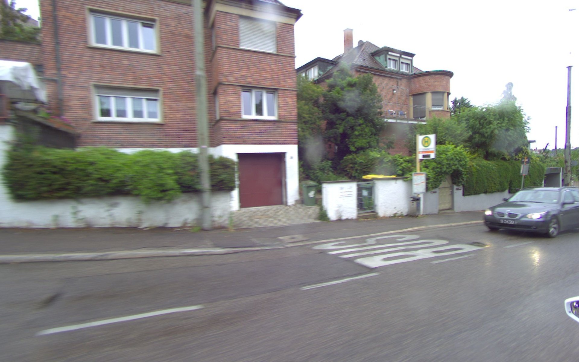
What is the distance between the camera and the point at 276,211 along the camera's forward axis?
1276cm

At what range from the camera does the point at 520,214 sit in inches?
369

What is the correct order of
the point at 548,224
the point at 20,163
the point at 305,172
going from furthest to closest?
the point at 305,172 > the point at 548,224 > the point at 20,163

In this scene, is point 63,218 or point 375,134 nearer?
point 63,218

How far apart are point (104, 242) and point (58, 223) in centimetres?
169

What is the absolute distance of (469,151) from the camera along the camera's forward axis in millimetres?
20163

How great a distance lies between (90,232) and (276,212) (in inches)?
257

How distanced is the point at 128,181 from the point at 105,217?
46.3 inches

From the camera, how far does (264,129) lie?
1314cm

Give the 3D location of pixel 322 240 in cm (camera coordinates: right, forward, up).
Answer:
(86, 824, -154)

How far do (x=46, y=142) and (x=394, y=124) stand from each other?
19.9 meters

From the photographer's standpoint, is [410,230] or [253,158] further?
[253,158]

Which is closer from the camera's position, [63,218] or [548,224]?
[63,218]

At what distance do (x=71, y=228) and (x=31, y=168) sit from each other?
1.66 metres

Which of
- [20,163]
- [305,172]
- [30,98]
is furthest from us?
[305,172]

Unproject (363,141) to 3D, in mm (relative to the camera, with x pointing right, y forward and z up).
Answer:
(4092, 16934, 2300)

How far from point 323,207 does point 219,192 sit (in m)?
3.91

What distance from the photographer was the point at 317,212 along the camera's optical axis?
11874mm

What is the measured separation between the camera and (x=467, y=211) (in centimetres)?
1515

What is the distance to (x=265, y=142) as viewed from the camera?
13.2 m

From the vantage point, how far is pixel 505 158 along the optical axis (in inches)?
795

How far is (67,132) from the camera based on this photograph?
10421 millimetres

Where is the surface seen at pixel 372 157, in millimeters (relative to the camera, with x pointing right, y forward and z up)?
(4089, 14939, 1238)
